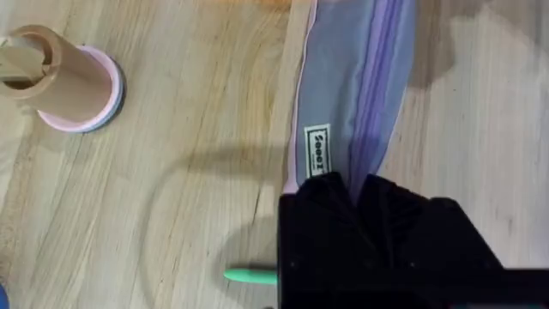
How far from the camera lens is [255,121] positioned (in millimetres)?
283

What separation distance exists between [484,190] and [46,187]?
1.262 ft

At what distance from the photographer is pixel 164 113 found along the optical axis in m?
0.288

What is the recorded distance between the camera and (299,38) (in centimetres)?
29.2

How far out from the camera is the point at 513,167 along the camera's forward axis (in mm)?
266

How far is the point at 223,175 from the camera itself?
277mm

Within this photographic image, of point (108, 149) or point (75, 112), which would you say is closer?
point (75, 112)

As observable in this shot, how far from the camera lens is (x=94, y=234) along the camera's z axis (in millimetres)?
275

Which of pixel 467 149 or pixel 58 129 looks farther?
pixel 58 129

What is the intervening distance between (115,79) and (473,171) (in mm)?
324

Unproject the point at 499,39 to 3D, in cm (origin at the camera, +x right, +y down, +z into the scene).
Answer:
(20.6, -10.7, 28.2)

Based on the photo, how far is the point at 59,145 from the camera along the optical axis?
0.289 m

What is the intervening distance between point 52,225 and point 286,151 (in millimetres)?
219

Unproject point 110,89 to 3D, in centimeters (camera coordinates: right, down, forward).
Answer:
(-14.3, -6.0, 27.7)

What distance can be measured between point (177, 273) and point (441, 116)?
26.7 centimetres

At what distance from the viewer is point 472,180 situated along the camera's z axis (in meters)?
0.266

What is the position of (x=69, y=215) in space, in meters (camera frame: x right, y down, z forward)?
(-0.181, 0.051, 0.279)

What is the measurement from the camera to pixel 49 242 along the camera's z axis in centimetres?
27.6

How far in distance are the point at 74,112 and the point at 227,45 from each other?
5.66 inches

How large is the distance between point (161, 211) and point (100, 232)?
0.057 m

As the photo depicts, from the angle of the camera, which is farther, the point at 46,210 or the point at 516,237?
the point at 46,210
